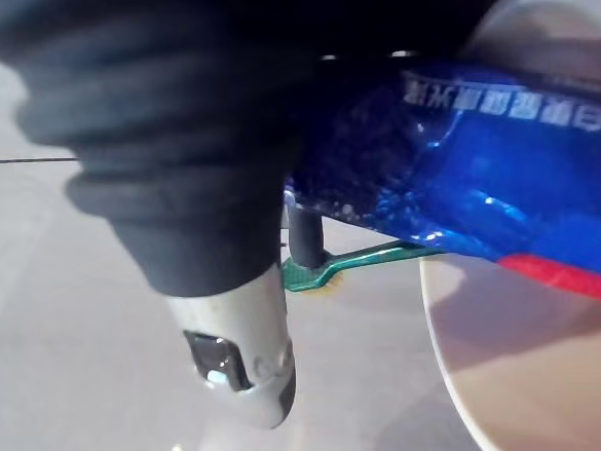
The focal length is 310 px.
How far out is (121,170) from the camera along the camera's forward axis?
5.6cm

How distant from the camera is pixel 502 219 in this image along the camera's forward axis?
0.068 m

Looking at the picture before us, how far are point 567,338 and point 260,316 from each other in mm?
141

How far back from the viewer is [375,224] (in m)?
0.090

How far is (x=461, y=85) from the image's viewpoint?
75 millimetres

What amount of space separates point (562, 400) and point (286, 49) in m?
0.157

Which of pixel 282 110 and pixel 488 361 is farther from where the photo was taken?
pixel 488 361

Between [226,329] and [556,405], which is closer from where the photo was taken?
[226,329]

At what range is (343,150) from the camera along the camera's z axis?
9.5 cm

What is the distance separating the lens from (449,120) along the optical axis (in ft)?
0.255

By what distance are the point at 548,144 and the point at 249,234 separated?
0.066m

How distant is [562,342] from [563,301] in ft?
0.063

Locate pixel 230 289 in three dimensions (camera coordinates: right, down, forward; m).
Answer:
(-0.017, 0.015, 0.073)

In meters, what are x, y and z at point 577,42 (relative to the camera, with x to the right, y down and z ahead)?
(0.076, -0.050, 0.084)

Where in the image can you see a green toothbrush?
(358, 263)

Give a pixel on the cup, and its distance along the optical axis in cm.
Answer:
[517,375], 12.9 cm

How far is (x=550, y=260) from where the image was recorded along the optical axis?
0.215ft

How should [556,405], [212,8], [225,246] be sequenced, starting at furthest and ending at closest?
[556,405]
[225,246]
[212,8]

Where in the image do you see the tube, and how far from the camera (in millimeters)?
(495, 168), 70 millimeters

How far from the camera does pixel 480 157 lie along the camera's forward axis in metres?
0.072
